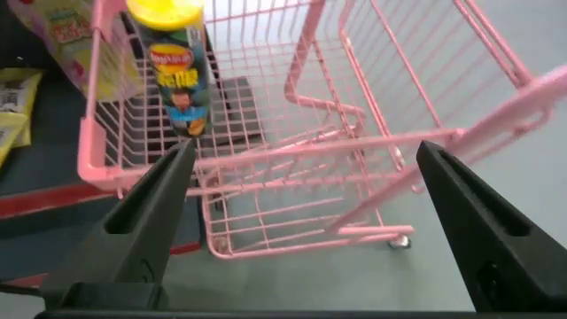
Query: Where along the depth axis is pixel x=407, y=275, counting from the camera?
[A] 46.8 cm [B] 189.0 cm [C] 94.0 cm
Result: C
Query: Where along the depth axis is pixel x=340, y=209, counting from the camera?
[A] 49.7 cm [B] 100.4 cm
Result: B
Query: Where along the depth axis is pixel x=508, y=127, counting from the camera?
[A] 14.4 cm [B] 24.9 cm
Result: B
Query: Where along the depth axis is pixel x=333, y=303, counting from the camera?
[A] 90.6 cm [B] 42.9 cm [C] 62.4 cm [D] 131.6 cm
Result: A
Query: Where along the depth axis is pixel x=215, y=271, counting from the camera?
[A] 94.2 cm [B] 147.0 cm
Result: A
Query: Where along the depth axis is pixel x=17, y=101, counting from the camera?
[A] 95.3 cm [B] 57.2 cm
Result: B
